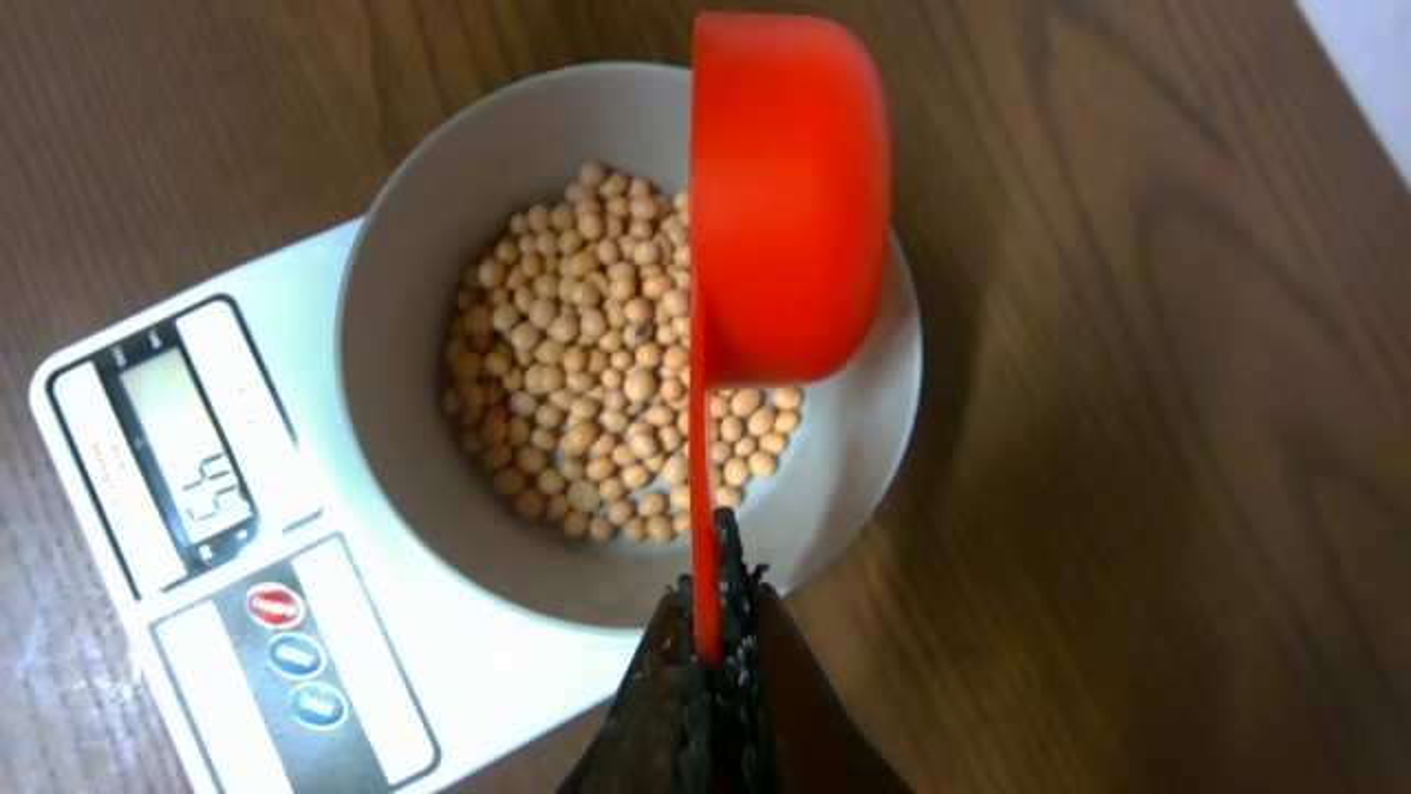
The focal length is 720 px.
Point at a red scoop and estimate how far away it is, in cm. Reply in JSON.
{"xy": [790, 146], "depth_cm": 9.8}
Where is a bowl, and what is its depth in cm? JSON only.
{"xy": [605, 111], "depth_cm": 16.2}
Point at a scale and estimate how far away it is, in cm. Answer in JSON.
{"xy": [331, 684], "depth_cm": 18.8}
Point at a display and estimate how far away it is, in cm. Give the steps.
Pixel: (159, 384)
Opposite edges: (150, 360), (222, 530)
Apparent size = sqrt((222 - 150)^2 + (530 - 360)^2) = 185 px
Actual size ≈ 5.1 cm
Distance = focal length * actual size / apparent size = 720 * 5.1 / 185 = 19.8 cm
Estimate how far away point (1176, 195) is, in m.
0.27
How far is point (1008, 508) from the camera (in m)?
0.24
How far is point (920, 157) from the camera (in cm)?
25.5
